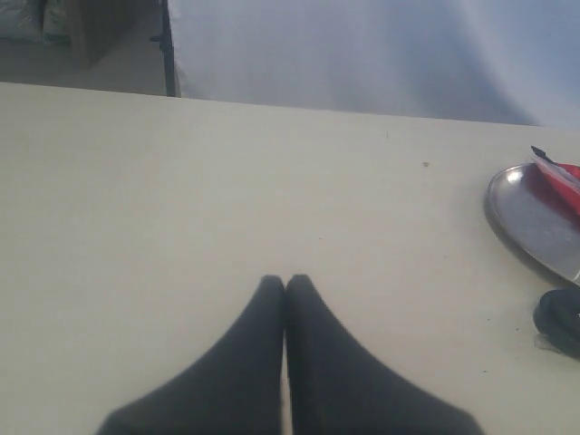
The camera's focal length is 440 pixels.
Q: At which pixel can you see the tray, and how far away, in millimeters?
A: (521,217), 468 millimeters
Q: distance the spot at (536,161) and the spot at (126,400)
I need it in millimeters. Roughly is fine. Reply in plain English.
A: approx 498 millimeters
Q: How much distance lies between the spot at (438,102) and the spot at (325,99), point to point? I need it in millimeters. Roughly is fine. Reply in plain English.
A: It comes to 235 millimeters.
